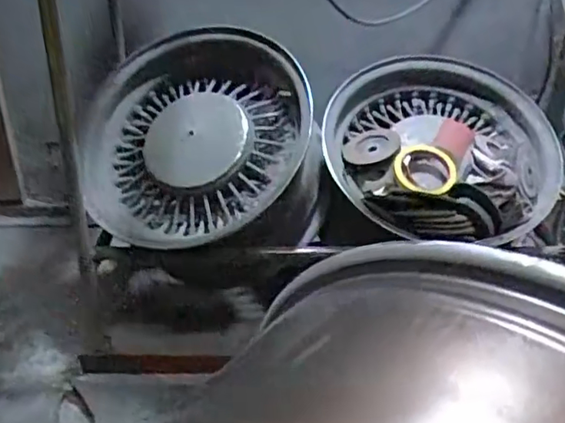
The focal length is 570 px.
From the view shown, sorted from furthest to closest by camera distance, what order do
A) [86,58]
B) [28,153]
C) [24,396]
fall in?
[28,153]
[86,58]
[24,396]

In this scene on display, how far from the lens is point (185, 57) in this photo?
924 millimetres

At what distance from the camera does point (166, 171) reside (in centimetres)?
90.2

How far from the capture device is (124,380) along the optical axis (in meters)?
0.875

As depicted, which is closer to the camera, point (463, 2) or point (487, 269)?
point (487, 269)

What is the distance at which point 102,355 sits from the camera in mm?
891

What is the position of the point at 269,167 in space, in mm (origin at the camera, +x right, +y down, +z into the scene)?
(-19, -65, 842)

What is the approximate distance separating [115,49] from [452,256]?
0.873 meters

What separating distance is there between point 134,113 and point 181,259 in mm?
263

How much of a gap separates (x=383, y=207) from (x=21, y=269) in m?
0.709

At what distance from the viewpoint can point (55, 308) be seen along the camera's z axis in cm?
103.2

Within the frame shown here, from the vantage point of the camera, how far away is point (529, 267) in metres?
0.308

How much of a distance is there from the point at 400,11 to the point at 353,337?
0.878 m

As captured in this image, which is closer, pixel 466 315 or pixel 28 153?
pixel 466 315

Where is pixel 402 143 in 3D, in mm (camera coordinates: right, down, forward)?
(193, -109, 915)

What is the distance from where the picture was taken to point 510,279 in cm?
31.2

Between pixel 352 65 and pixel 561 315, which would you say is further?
pixel 352 65

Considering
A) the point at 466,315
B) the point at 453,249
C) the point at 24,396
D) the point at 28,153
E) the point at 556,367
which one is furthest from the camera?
the point at 28,153

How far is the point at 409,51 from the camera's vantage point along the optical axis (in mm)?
1264

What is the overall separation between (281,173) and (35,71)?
0.549m

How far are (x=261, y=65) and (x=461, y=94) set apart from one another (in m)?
0.358

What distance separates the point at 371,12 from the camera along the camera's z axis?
1.033 m

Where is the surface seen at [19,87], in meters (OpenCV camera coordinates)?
(-0.514, -0.244, 1.114)
